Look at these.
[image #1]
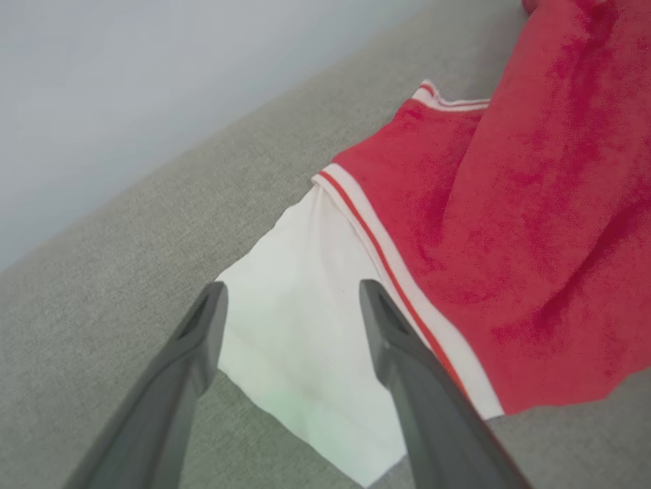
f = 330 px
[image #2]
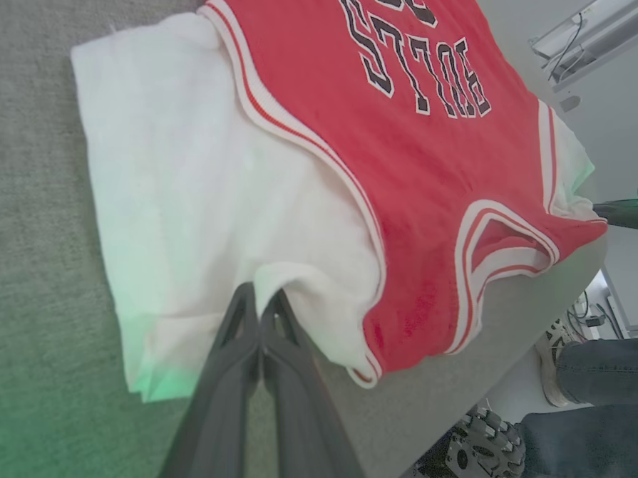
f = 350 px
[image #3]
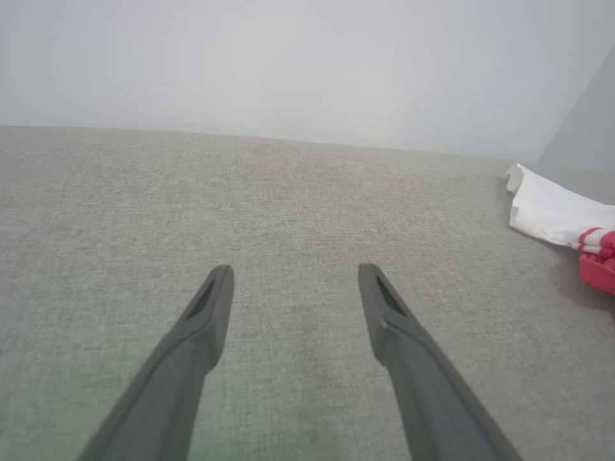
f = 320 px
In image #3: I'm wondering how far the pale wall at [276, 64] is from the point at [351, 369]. ~42.3 cm
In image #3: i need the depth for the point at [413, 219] ~23.1 cm
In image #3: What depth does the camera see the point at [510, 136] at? ~61.1 cm
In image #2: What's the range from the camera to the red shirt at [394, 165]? ~17.8 cm
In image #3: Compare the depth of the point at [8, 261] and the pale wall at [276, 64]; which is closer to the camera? the point at [8, 261]
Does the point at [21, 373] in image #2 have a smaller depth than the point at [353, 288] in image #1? yes
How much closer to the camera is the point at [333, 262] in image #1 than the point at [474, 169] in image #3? 12.3 cm
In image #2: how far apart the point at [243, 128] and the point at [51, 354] ~9.2 cm
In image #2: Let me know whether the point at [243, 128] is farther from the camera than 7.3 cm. yes
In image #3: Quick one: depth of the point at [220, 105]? ~45.7 cm
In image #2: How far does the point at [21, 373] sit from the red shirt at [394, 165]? ~16.6 cm
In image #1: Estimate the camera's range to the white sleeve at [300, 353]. ~17.5 cm
